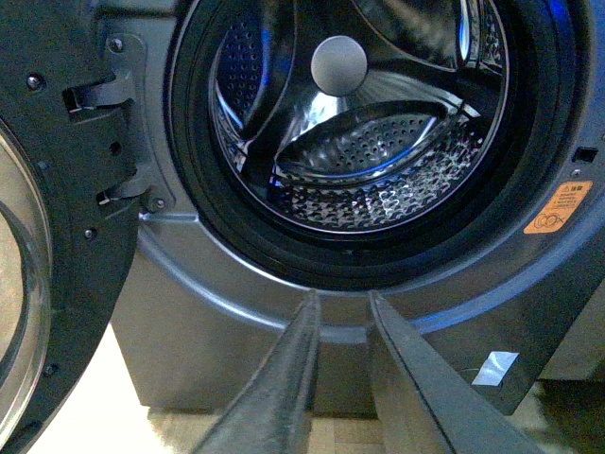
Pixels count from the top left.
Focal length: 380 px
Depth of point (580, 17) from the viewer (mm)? 310
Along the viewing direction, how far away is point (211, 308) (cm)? 48.0
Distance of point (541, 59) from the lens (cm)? 33.7
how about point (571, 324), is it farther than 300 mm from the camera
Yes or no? yes
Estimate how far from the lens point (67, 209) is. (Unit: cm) 29.2
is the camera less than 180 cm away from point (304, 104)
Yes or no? yes
